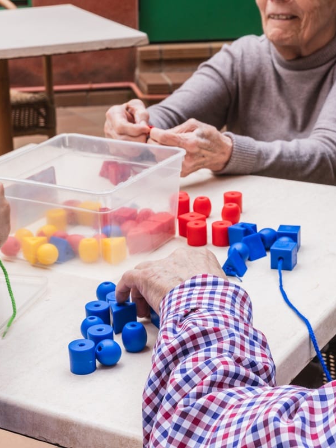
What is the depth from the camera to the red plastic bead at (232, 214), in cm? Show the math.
Edge pixels: (231, 202), (231, 224)
True size across the view ≈ 3.2 cm
Size in the image = 224 - 202 = 22 px
Focal length ≈ 1010 px
Depth = focal length * true size / size in the image = 1010 * 3.2 / 22 = 146.9 cm
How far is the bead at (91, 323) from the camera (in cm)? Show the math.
Edge pixels: (82, 335), (100, 318)
True size across the view ≈ 2.8 cm
Size in the image = sqrt((100 - 82)^2 + (335 - 318)^2) = 25 px
Depth = focal length * true size / size in the image = 1010 * 2.8 / 25 = 113.1 cm
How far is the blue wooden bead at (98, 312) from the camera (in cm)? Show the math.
Edge pixels: (85, 312), (110, 312)
True size across the view ≈ 2.9 cm
Size in the image = 110 - 85 = 25 px
Depth = focal length * true size / size in the image = 1010 * 2.9 / 25 = 117.2 cm
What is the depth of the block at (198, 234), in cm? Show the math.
Edge pixels: (196, 219), (196, 246)
True size across the view ≈ 3.4 cm
Size in the image = 246 - 219 = 27 px
Depth = focal length * true size / size in the image = 1010 * 3.4 / 27 = 127.2 cm
